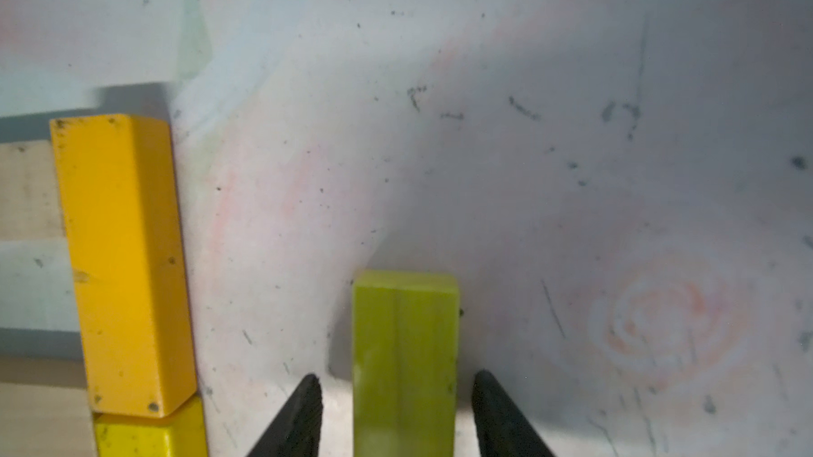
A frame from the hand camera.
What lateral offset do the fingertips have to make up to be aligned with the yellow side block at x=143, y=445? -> Left 0.083m.
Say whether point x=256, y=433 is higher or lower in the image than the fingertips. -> Lower.
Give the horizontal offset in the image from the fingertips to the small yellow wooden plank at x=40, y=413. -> Left 0.126m.
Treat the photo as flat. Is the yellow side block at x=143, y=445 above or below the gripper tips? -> Below.
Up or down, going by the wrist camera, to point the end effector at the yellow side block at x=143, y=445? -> Down.
